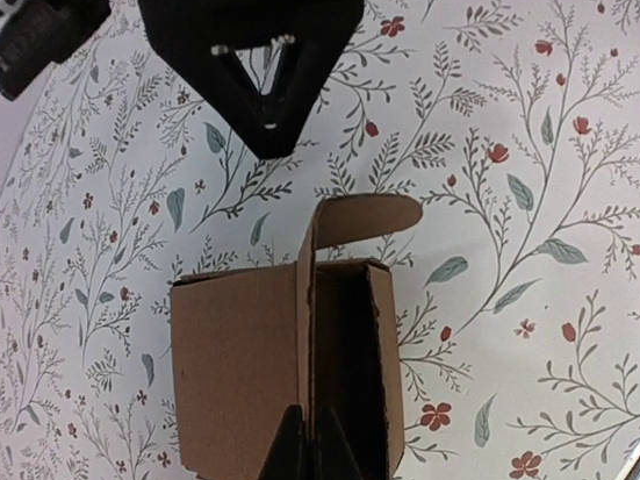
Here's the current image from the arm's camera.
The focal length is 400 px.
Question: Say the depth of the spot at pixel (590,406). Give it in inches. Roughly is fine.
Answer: 7 inches.

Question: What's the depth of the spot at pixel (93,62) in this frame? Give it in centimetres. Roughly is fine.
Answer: 38 centimetres.

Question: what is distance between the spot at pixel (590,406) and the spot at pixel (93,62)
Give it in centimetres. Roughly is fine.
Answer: 55 centimetres.

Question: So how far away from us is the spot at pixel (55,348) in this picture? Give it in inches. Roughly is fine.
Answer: 13 inches.

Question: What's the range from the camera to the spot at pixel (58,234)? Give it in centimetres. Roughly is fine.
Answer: 36 centimetres.

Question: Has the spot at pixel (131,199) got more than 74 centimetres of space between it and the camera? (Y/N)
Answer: N.

